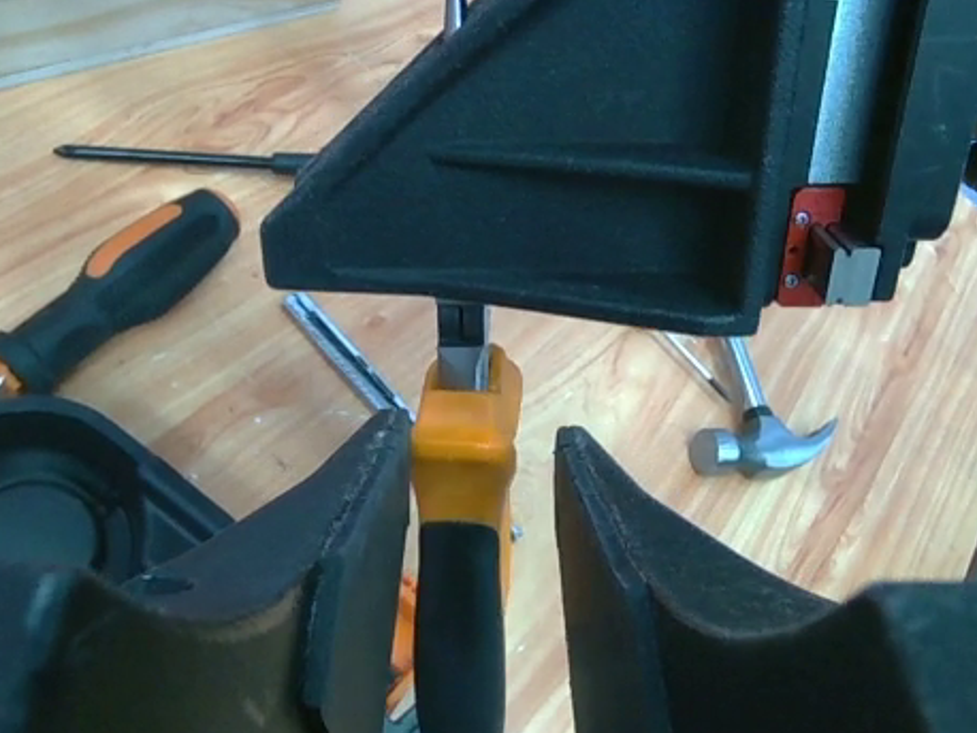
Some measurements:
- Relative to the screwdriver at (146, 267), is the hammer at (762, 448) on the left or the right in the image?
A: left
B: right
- B
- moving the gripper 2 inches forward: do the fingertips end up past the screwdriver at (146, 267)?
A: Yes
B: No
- B
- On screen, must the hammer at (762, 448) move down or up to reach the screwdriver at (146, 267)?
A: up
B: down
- A
